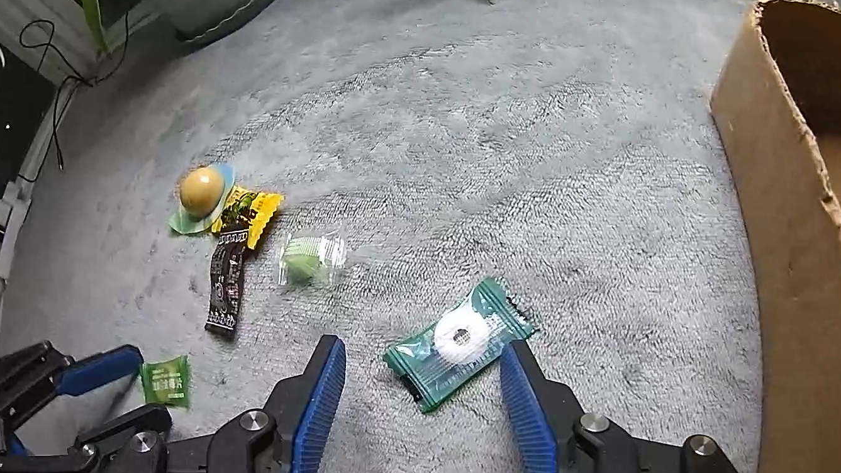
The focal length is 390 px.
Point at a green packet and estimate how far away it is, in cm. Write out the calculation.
Pixel: (466, 340)
Opposite edges: (405, 383), (511, 302)
Span in the image = √((511 − 405)² + (383 − 302)²) = 133 px
Real span ≈ 4.7 cm
Distance = focal length × real span / span in the image = 390 × 4.7 / 133 = 13.8 cm
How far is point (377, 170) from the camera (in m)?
0.17
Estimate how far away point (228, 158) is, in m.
0.20
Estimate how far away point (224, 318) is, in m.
0.16
